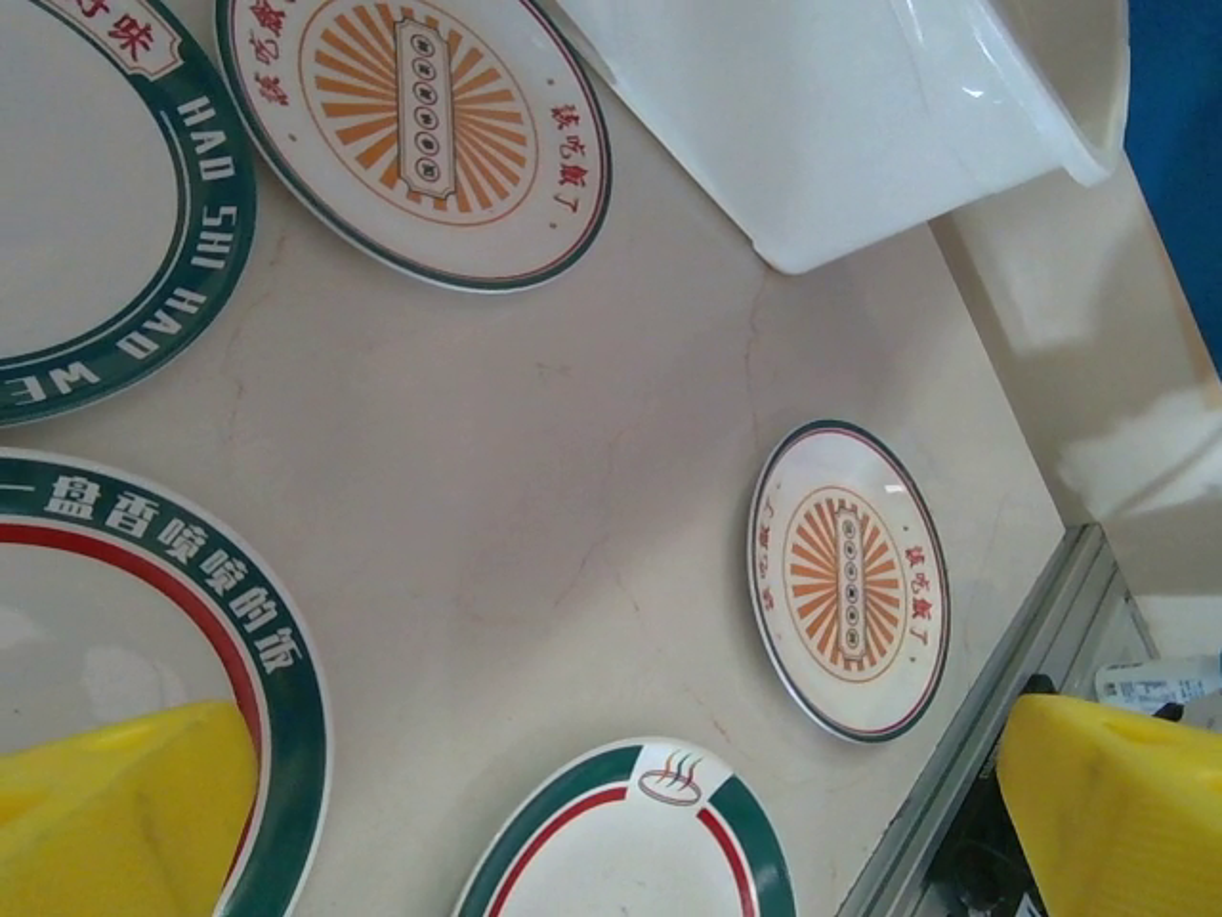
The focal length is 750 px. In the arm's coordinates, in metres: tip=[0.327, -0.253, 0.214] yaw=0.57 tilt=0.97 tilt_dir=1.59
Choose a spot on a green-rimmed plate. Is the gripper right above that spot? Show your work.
Green-rimmed plate: pixel (434, 125)
Going straight down, the gripper lands at: (270, 725)
Gap right in the image ~ 0.035 m
Gap up in the image ~ 0.253 m
Image right, in the arm's axes = (cos(yaw), sin(yaw)) = (cos(0.57), sin(0.57)) = (0.842, 0.540)
Image up, in the arm's axes = (-sin(yaw), cos(yaw)) = (-0.540, 0.842)
Move = gap right * image right + gap up * image up = 0.035 * (0.842, 0.540) + 0.253 * (-0.540, 0.842) = (-0.107, 0.232) m
Target = tip + move = (0.327, -0.253) + (-0.107, 0.232) = (0.220, -0.021) m
Distance to move = sqrt((-0.107)**2 + 0.232**2) = 0.255 m
Lined up (within 0.02 m)? 0.255 >= 0.02, so no
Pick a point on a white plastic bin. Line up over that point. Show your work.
White plastic bin: pixel (837, 123)
Going straight down, the gripper lands at: (270, 725)
Gap right in the image ~ 0.205 m
Gap up in the image ~ 0.277 m
Image right, in the arm's axes = (cos(yaw), sin(yaw)) = (cos(0.57), sin(0.57)) = (0.842, 0.540)
Image up, in the arm's axes = (-sin(yaw), cos(yaw)) = (-0.540, 0.842)
Move = gap right * image right + gap up * image up = 0.205 * (0.842, 0.540) + 0.277 * (-0.540, 0.842) = (0.023, 0.344) m
Target = tip + move = (0.327, -0.253) + (0.023, 0.344) = (0.350, 0.091) m
Distance to move = sqrt(0.023**2 + 0.344**2) = 0.345 m
Lined up to begin with (within 0.02 m)? 0.345 >= 0.02, so no
